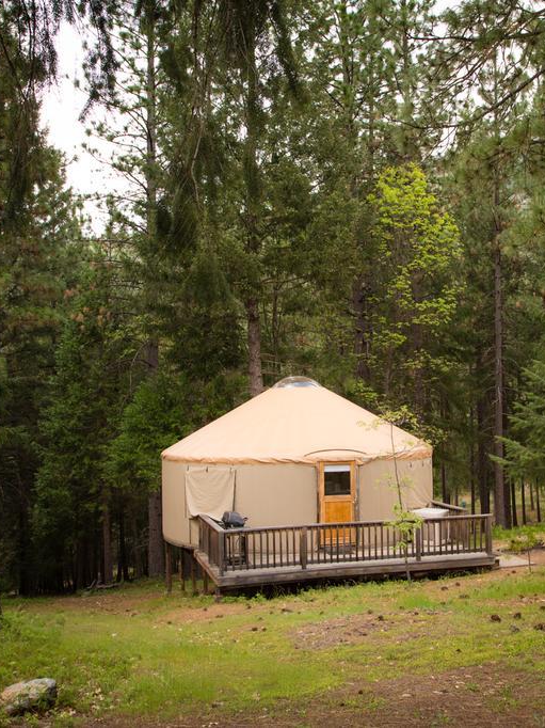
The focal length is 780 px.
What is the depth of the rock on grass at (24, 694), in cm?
518.4
